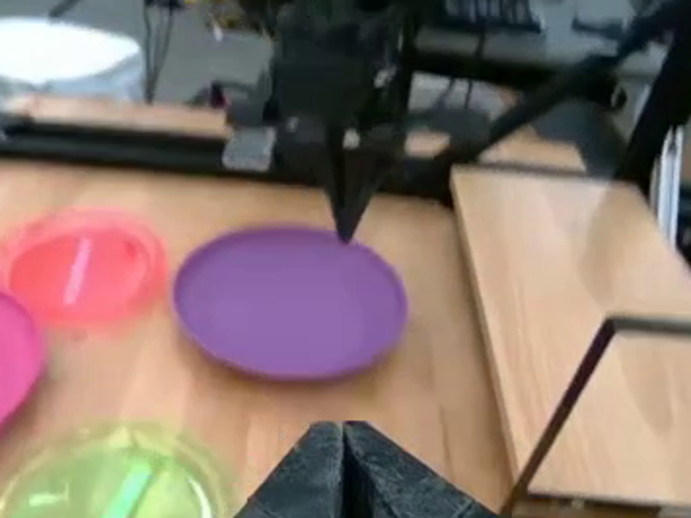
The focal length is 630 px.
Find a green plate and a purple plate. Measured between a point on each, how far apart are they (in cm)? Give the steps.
Green plate: pixel (115, 503), depth ≈ 39.8 cm
Purple plate: pixel (289, 296), depth ≈ 55.7 cm
Difference in the image plane ≈ 18.0 cm
Depth difference = 55.7 − 39.8 = 15.9 cm
Straight-line distance = √(difference in the image plane² + depth difference²) = √(18.0² + 15.9²) = 24.0 cm
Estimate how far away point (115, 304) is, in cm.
53.7
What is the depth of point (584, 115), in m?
0.919
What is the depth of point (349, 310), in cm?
54.7
